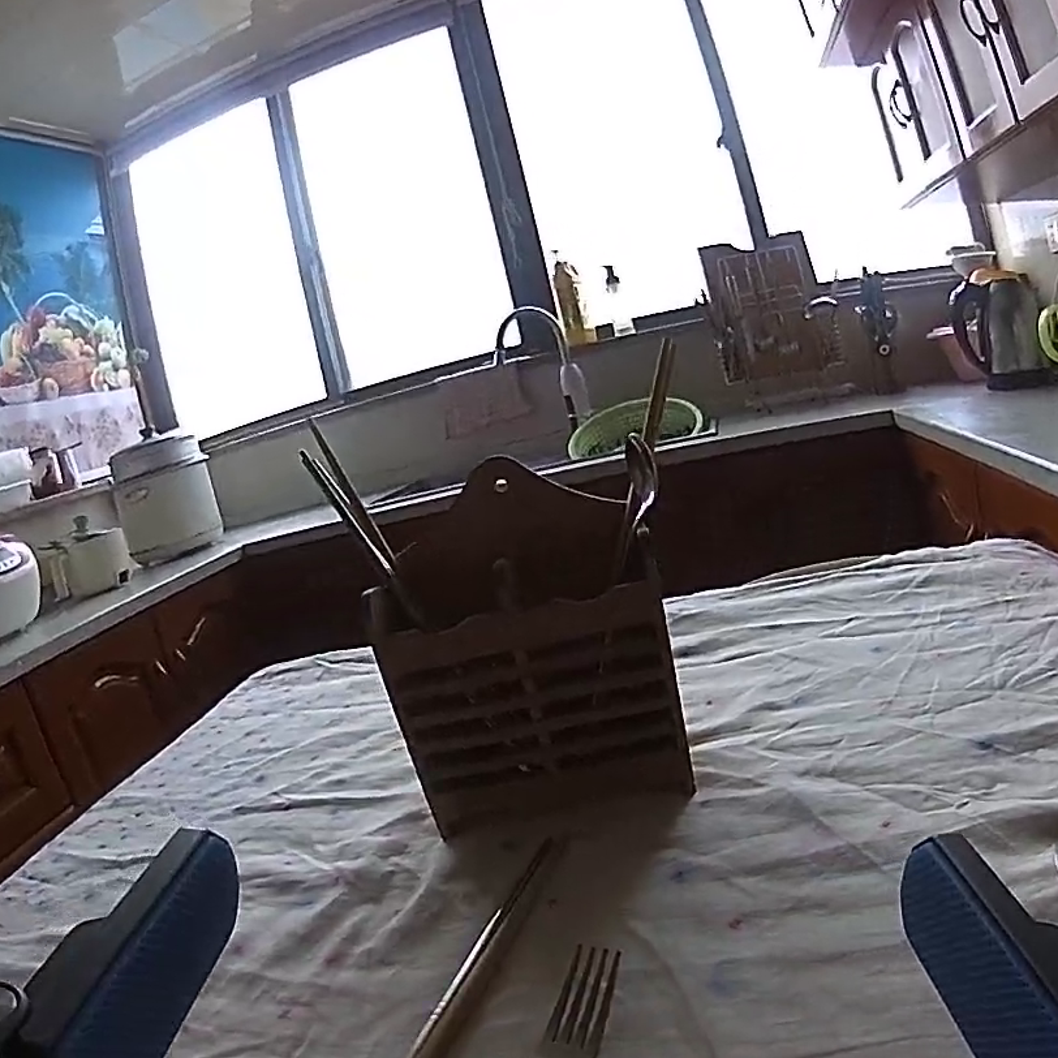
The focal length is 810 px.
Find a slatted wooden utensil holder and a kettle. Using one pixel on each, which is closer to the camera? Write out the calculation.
Slatted wooden utensil holder: pixel (543, 705), depth: about 40.3 cm
Kettle: pixel (1000, 305), depth: about 134.5 cm
Depths: 40.3 < 134.5
Closer: slatted wooden utensil holder
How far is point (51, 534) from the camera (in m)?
1.780
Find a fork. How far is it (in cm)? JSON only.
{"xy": [564, 1052], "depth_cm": 25.0}
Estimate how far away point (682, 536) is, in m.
1.548
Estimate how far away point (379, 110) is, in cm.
210.7
